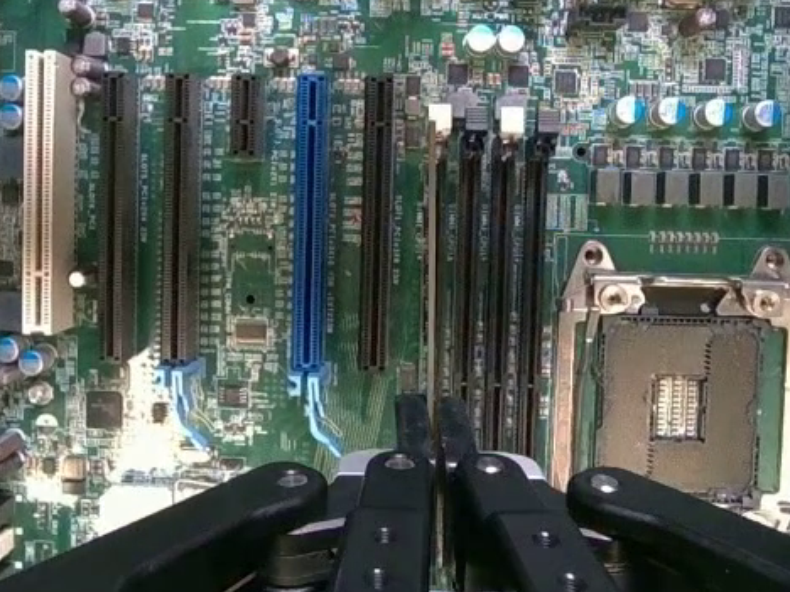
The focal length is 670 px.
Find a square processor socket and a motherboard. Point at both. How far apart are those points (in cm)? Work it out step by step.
Square processor socket: at (676, 425), depth: about 20.6 cm
Motherboard: at (309, 186), depth: about 20.1 cm
Difference across the image: about 13.6 cm
Depth difference = 20.6 - 20.1 = 0.5 cm
Distance = sqrt(difference across the image^2 + depth difference^2) = sqrt(13.6^2 + 0.5^2) = 13.6 cm
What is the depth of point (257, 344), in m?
0.21
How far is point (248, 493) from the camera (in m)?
0.10
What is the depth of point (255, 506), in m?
0.09
